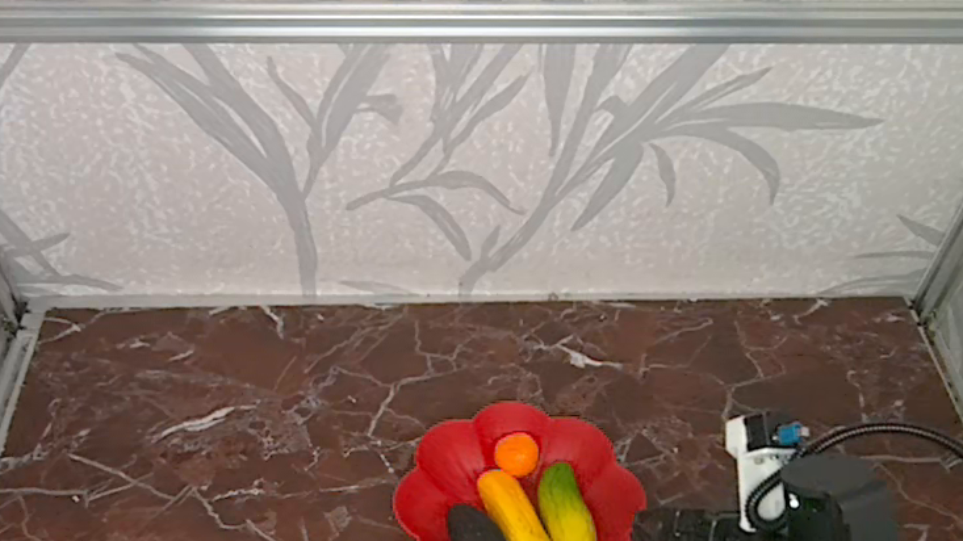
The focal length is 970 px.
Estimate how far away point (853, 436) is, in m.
0.722
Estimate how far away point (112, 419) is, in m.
1.126
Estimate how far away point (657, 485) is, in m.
1.067
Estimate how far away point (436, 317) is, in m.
1.233
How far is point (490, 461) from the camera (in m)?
1.063
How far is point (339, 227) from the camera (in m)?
1.195
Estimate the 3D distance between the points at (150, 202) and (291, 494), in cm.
39.8
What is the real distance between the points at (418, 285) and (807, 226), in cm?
49.5
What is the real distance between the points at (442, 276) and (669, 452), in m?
0.373
